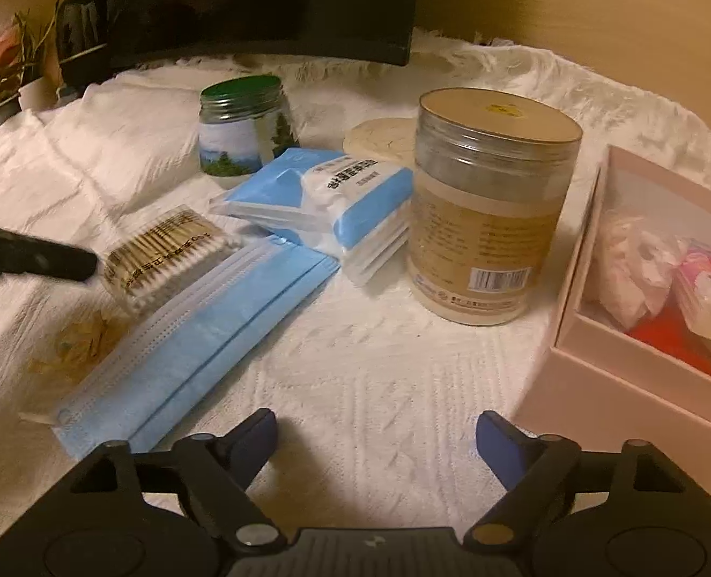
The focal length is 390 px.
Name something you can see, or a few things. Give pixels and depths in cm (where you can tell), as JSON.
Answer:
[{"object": "plant", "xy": [0, 79]}, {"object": "blue face mask", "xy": [199, 336], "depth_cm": 18.5}, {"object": "white cloth", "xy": [370, 367], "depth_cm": 17.9}, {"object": "pink box", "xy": [605, 383], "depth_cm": 12.3}, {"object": "dark monitor", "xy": [264, 8], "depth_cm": 34.0}, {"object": "green-lidded jar", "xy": [246, 126], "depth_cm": 27.3}]

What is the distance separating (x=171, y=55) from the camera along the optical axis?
48.0 cm

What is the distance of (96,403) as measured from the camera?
0.506ft

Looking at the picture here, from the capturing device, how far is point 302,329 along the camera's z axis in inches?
7.68

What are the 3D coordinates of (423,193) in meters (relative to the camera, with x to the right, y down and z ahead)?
(0.030, -0.043, 0.175)

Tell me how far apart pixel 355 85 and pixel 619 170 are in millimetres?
278

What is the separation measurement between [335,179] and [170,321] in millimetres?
118

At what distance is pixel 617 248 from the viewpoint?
0.590ft

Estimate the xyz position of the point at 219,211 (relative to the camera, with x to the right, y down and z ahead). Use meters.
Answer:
(-0.087, -0.050, 0.242)

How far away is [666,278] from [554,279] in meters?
0.071

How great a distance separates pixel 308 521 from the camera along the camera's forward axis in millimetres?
130

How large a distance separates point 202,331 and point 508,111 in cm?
17.7

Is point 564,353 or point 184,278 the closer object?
point 564,353

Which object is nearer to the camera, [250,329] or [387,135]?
[250,329]

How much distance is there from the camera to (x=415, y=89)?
1.170 feet

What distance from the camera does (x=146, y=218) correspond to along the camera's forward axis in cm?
28.5

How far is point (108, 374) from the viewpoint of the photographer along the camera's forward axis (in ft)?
0.550

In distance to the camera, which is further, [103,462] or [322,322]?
[322,322]
